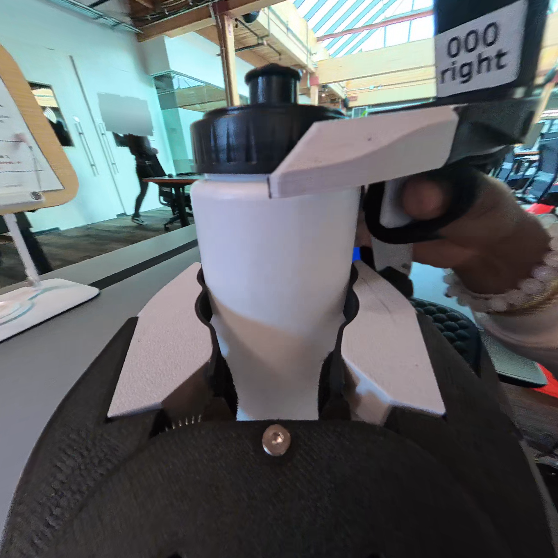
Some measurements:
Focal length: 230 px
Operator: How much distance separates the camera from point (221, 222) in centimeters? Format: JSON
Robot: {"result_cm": 8}
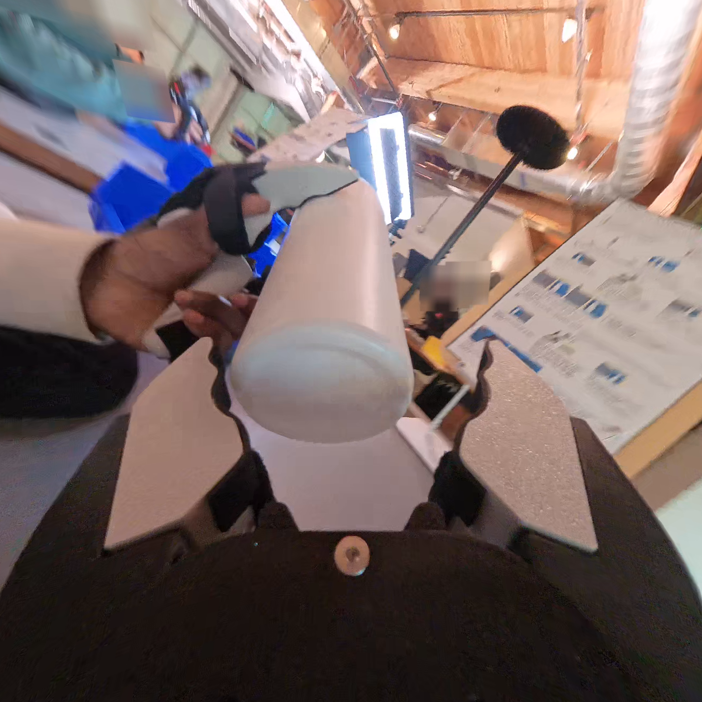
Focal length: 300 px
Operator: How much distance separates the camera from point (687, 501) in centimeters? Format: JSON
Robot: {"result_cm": 314}
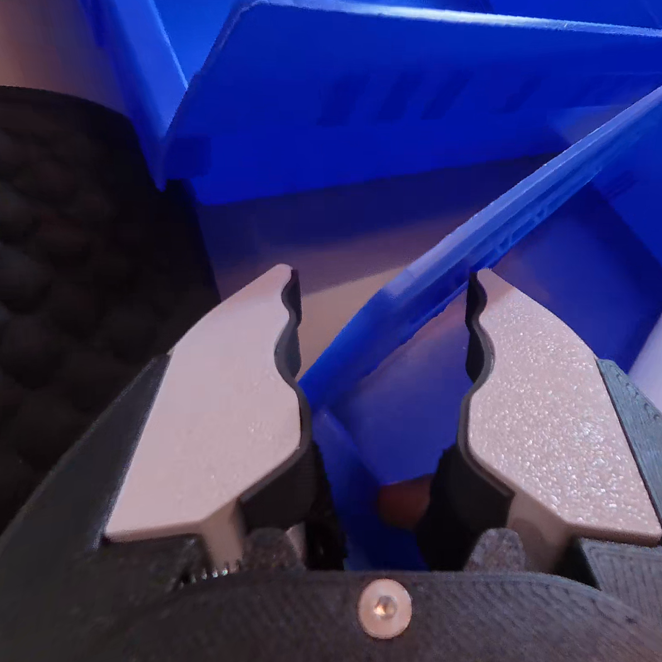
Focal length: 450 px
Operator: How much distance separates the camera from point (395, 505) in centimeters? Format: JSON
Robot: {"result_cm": 14}
